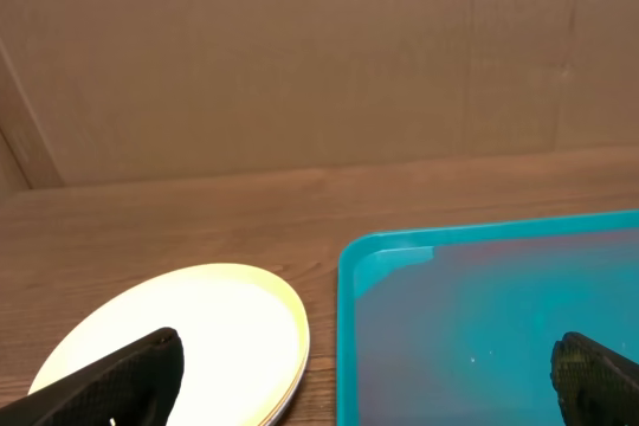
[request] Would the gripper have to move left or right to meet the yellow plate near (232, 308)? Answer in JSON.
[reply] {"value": "left"}
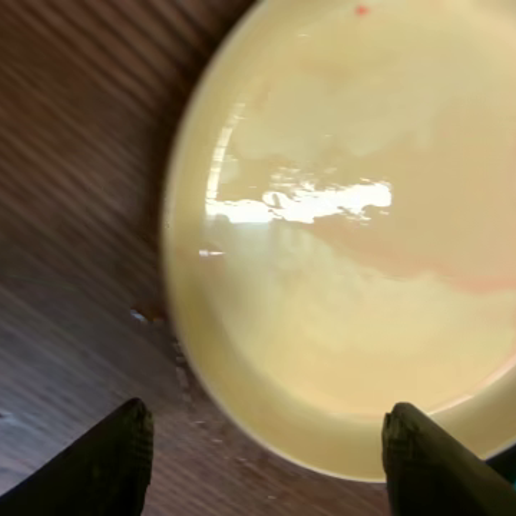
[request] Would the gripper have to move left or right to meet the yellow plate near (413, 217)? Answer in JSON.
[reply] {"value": "right"}
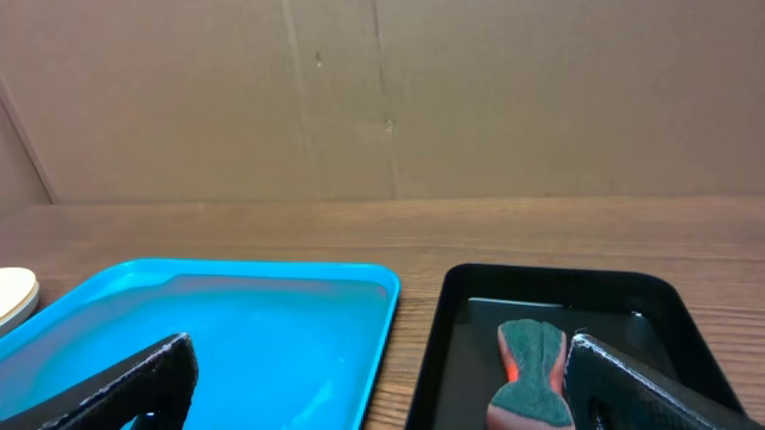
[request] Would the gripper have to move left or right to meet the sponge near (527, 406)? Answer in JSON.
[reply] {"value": "right"}
